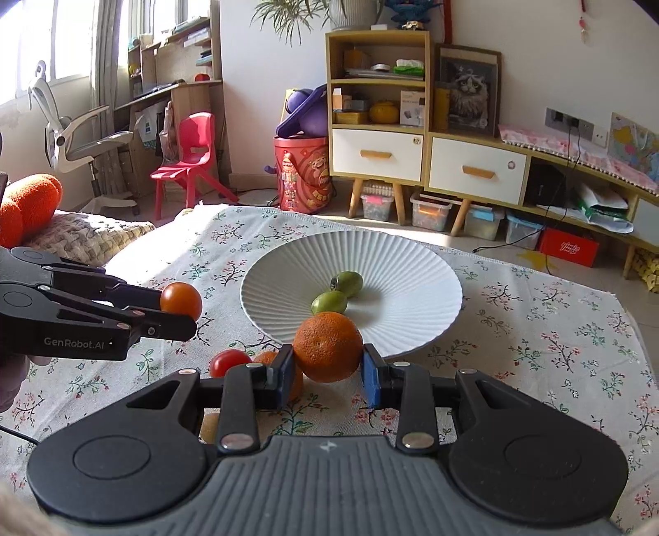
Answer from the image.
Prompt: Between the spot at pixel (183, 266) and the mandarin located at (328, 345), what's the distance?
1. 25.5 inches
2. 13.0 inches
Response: 2.

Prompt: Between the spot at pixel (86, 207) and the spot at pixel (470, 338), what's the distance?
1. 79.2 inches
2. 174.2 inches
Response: 1.

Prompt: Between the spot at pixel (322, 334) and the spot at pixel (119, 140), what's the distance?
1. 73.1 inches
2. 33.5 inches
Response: 1.

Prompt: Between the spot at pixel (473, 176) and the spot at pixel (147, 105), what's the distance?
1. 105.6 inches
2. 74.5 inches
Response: 2.

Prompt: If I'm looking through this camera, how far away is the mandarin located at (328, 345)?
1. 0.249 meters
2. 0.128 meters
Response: 2.

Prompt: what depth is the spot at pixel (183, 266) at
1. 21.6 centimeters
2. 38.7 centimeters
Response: 2.

